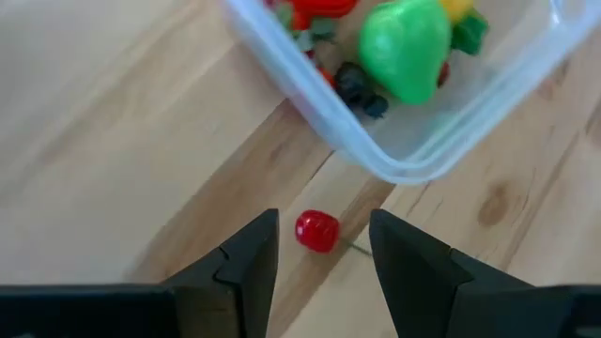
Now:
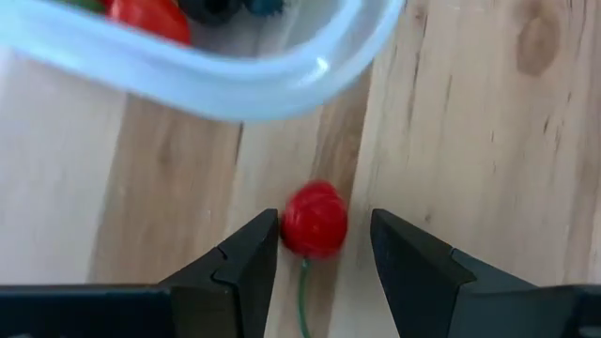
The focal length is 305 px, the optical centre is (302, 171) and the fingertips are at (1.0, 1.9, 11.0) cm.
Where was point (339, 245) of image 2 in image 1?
[328, 251]
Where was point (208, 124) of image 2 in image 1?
[309, 147]
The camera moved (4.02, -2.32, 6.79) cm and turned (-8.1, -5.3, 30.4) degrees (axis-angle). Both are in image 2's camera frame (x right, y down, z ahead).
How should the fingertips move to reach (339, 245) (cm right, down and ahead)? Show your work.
Match in image 1: (328, 251)
Lens distortion: small
Without the rotation = (328, 251) rotated by (8.1, 5.3, -30.4) degrees = (380, 178)
Shift in y = 178 − 245 = -67 px
Pixels from centre = 178 − 171 = 7 px
Depth = (focal length × move down − pixels from centre × move ahead) / shift = (305 × (-2.32) − 7 × 6.79) / (-67) = (-707.6 − 47.53) / (-67) = -755.13 / (-67) = 11.3 cm
Right of the camera = (x − centre x) × depth / focal length = (339 − 302) × 11.3 / 305 = 1.4 cm
Down from the camera = (y − centre y) × depth / focal length = (245 − 171) × 11.3 / 305 = 2.7 cm
From the fingertips = (right, down, depth) − fingertips = (1.4, 2.7, 11.3) − (1.0, 1.9, 11.0) = (0.4, 0.8, 0.3) cm
Between the fingers? yes
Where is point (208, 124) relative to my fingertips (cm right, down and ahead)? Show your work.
Match in image 1: (309, 147)
Lens distortion: small
Without the rotation = (309, 147) rotated by (8.1, 5.3, -30.4) degrees = (312, 97)
Shift in x = 312 − 208 = 104 px
Pixels from centre = 312 − 302 = 10 px
Depth = (focal length × move right − pixels from centre × move ahead) / shift = (305 × 4.02 − 10 × 6.79) / 104 = (1226.1 − 67.9) / 104 = 1158.2 / 104 = 11.1 cm
Right of the camera = (x − centre x) × depth / focal length = (208 − 302) × 11.1 / 305 = -3.4 cm
Down from the camera = (y − centre y) × depth / focal length = (124 − 171) × 11.1 / 305 = -1.7 cm
From the fingertips = (right, down, depth) − fingertips = (-3.4, -1.7, 11.1) − (1.0, 1.9, 11.0) = (-4.4, -3.6, 0.1) cm
Between the fingers? no
